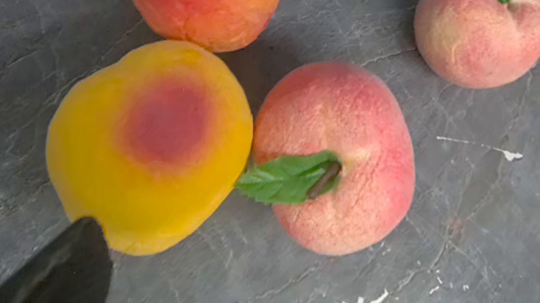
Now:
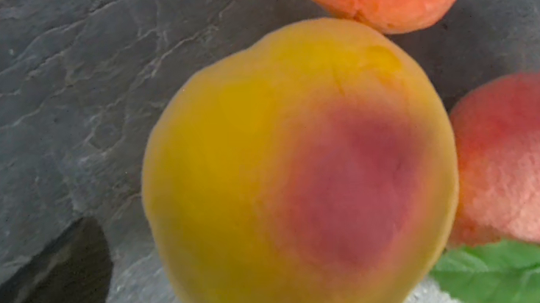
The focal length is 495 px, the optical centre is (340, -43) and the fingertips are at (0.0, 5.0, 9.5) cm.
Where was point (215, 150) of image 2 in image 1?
[86, 118]
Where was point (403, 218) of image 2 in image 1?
[200, 137]
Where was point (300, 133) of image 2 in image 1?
[135, 99]
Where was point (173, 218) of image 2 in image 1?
[62, 163]
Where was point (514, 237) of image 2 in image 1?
[286, 154]
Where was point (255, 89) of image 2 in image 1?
[109, 80]
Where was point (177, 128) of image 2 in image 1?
[63, 108]
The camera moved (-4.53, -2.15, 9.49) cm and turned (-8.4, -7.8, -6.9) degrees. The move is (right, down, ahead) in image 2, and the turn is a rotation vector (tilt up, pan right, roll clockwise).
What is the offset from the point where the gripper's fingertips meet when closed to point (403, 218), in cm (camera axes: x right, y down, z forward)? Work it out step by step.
Same point in image 1: (200, 137)
Lens distortion: small
Without the rotation = (200, 137) rotated by (8.4, 7.8, 6.9) degrees = (259, 42)
Disparity in y = 42 - 218 = -176 px
Pixels from centre = 42 - (-43) = 85 px
Depth = (focal length · move down - pixels from centre · move ahead) / disparity = (495 · (-2.15) - 85 · 9.49) / (-176) = (-1064.25 - 806.65) / (-176) = -1870.9 / (-176) = 10.6 cm
Right of the camera ≈ 1.4 cm
Down from the camera ≈ 5.2 cm
Offset = (right, down, depth) - fingertips = (1.4, 5.2, 10.6) - (0.0, 5.0, 9.5) = (1.4, 0.2, 1.1) cm
Is that point where the fingertips would close? maybe
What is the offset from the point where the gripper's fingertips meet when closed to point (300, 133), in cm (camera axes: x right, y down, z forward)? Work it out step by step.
Same point in image 1: (135, 99)
Lens distortion: small
Without the rotation = (135, 99) rotated by (8.4, 7.8, 6.9) degrees = (204, -1)
Disparity in y = -1 - 133 = -134 px
Pixels from centre = -1 - (-43) = 42 px
Depth = (focal length · move down - pixels from centre · move ahead) / disparity = (495 · (-2.15) - 42 · 9.49) / (-134) = (-1064.25 - 398.58) / (-134) = -1462.83 / (-134) = 10.9 cm
Right of the camera ≈ -0.9 cm
Down from the camera ≈ 3.6 cm
Offset = (right, down, depth) - fingertips = (-0.9, 3.6, 10.9) - (0.0, 5.0, 9.5) = (-0.9, -1.4, 1.4) cm
Is that point where the fingertips would close? no
